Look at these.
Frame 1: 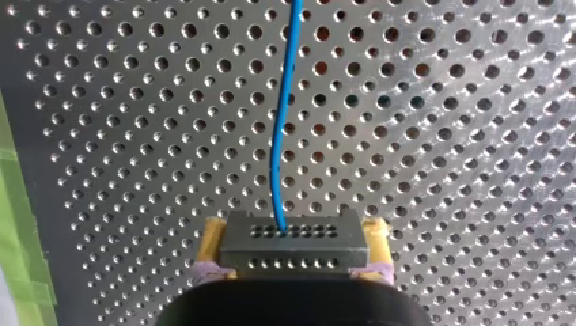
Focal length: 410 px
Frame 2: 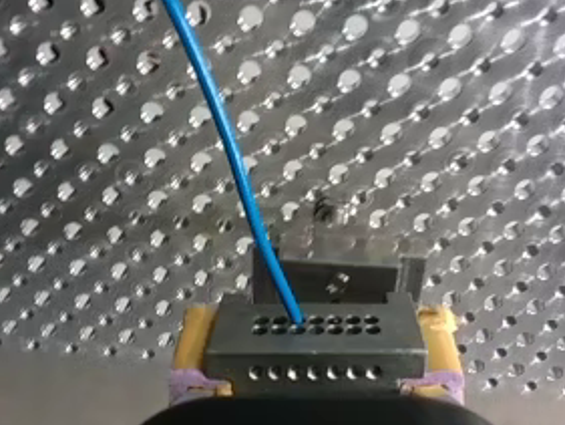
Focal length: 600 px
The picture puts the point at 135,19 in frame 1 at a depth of 25 centimeters.
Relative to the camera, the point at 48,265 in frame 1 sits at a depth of 35 centimeters.
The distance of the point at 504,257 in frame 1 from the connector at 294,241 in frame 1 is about 24 centimeters.
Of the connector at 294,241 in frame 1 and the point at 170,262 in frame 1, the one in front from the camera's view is the connector at 294,241 in frame 1.
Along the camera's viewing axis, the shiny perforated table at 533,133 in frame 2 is 24 centimeters out.
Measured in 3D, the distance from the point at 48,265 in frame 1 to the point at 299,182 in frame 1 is 23 centimeters.
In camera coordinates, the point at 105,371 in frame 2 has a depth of 32 centimeters.
